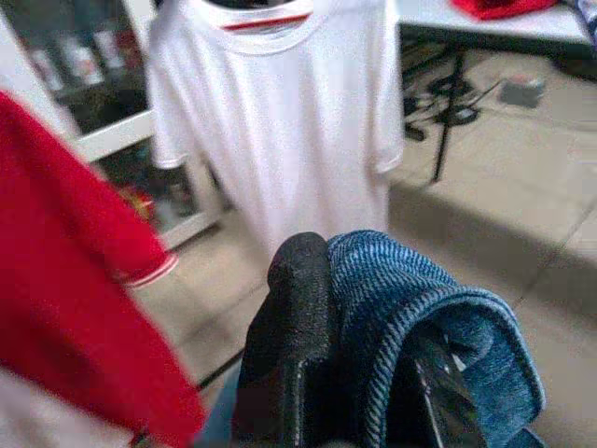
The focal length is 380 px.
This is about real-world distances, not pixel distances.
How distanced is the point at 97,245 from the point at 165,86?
13.03 inches

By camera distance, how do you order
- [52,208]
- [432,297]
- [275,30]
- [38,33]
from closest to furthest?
1. [432,297]
2. [52,208]
3. [275,30]
4. [38,33]

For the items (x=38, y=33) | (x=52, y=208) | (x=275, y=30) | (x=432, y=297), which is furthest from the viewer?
(x=38, y=33)

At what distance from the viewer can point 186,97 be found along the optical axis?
1.852 ft

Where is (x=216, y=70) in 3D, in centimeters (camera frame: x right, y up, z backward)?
(-12.2, 21.8, -54.1)

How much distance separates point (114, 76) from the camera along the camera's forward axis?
3.109 ft

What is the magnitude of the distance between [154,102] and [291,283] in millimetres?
588

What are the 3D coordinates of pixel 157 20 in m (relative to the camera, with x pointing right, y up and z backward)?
(-0.195, 0.273, -0.508)

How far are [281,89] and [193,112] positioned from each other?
0.457 feet

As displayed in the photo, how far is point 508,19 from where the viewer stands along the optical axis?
460 millimetres

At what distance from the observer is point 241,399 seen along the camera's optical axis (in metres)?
0.06

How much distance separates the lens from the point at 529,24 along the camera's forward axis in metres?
0.43

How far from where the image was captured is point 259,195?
2.166 feet

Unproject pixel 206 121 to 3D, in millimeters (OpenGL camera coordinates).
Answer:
(-147, 157, -586)

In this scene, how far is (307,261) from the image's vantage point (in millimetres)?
76

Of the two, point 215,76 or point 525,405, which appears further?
point 215,76

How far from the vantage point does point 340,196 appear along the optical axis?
67.4cm

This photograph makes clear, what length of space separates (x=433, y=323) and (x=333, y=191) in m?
0.60

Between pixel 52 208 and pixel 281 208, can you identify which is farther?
pixel 281 208

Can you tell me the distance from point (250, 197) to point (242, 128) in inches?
4.97

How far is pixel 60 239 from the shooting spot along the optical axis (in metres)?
0.33

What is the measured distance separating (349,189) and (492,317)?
602mm

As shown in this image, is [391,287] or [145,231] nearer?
[391,287]
